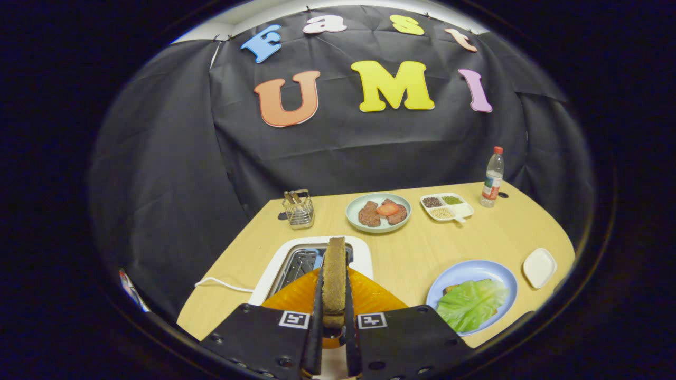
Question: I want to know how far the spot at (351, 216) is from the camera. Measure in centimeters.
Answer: 52.3 centimeters.

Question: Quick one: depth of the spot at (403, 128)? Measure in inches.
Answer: 26.8 inches.

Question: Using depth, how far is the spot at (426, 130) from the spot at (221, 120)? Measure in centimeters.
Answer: 100.0 centimeters.

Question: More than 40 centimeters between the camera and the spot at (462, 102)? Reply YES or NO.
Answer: YES.

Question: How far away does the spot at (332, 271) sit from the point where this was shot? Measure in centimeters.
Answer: 10.4 centimeters.

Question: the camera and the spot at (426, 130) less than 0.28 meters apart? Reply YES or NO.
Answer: NO.

